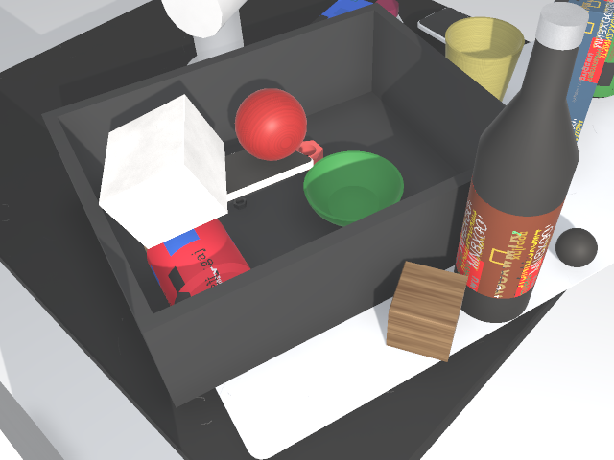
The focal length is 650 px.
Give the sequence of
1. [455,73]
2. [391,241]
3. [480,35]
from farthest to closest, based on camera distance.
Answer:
1. [480,35]
2. [455,73]
3. [391,241]

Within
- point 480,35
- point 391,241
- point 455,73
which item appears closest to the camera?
point 391,241

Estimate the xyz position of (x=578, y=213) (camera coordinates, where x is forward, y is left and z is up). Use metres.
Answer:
(0.697, -0.296, 0.018)

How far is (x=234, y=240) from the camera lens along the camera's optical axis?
69.3cm

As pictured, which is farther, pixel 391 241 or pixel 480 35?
pixel 480 35

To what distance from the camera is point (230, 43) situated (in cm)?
79.8

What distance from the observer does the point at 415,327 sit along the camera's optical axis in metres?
0.56

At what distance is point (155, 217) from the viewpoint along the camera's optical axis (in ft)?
1.85

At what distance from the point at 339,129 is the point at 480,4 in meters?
1.79

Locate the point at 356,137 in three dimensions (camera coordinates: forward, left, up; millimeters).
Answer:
(793, -60, 113)

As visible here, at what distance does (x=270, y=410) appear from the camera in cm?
56.5

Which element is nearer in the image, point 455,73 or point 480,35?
point 455,73

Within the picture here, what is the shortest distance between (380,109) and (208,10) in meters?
0.24

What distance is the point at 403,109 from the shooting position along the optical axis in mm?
797

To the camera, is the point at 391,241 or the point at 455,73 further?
the point at 455,73

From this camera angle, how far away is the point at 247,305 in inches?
20.66

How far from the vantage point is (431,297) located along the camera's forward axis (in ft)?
1.85

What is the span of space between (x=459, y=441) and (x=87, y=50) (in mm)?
971

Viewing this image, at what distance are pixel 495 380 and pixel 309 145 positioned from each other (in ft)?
2.70

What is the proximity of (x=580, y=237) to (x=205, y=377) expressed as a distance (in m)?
0.38

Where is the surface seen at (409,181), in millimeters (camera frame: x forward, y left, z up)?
(738, -117, 55)

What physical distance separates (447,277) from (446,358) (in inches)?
2.91

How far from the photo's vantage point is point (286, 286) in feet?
1.75
